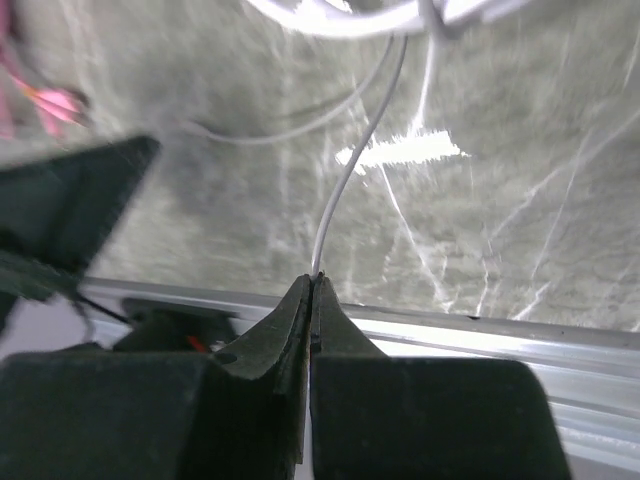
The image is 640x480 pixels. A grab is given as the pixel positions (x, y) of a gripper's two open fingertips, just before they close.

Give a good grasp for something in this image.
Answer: [[312, 187], [374, 195]]

